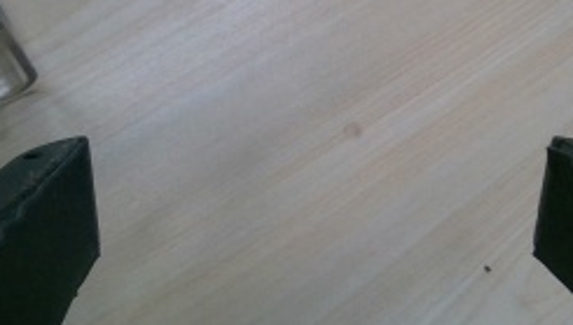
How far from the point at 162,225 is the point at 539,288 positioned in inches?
5.12

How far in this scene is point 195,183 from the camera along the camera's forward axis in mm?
157

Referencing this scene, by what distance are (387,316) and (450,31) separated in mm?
104

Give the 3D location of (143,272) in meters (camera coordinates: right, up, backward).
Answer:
(-0.042, -0.032, -0.149)

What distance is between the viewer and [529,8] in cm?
20.0

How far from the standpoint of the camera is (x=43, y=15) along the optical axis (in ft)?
0.50

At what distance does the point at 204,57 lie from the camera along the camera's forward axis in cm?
16.3

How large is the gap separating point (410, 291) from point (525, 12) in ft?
0.39

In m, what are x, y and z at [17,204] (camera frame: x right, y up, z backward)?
(-0.038, -0.006, -0.070)

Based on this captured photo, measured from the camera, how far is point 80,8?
0.15m

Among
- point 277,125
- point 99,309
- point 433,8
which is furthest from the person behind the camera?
point 433,8

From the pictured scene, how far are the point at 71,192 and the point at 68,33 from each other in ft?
0.29

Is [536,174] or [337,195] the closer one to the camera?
[337,195]

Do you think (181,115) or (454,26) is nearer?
(181,115)

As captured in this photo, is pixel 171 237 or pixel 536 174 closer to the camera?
pixel 171 237

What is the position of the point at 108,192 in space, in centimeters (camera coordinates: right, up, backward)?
(-5.3, -0.9, -15.0)

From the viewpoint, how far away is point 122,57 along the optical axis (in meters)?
0.16

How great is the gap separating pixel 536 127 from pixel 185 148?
12.9cm

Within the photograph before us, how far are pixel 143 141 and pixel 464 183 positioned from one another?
11.0cm

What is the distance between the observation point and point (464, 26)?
0.626 feet

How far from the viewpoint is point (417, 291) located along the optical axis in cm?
17.1

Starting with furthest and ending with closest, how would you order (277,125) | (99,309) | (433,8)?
1. (433,8)
2. (277,125)
3. (99,309)

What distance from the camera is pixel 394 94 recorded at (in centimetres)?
17.9
